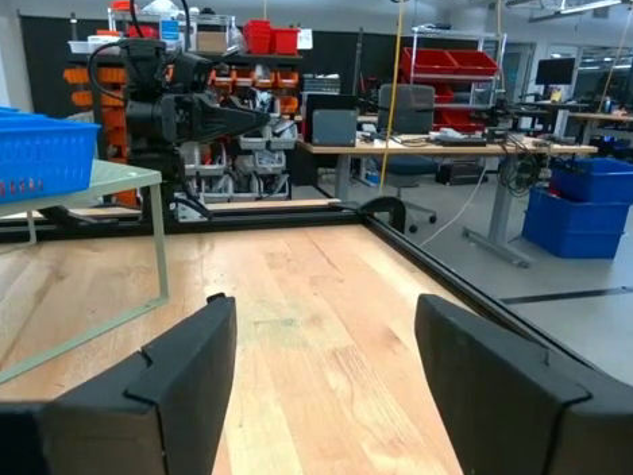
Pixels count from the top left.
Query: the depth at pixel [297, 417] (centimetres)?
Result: 33.4 centimetres
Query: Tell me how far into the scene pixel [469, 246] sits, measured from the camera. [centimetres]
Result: 327.5 centimetres
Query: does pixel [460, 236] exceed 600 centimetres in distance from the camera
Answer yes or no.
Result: no
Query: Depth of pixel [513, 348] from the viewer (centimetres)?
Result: 7.7 centimetres
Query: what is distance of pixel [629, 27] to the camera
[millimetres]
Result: 5300 millimetres
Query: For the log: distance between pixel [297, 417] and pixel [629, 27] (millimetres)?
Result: 6662 millimetres
